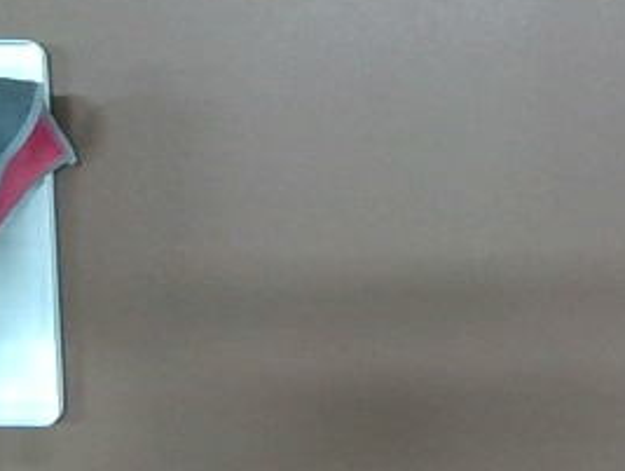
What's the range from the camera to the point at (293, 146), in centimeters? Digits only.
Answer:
55.8
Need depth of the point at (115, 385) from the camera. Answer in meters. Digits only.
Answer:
0.598
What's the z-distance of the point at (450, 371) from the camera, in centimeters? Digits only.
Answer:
56.7
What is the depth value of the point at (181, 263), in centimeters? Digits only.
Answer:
57.9
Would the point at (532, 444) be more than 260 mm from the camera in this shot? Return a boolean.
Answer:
true
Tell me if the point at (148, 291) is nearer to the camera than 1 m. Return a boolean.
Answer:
true
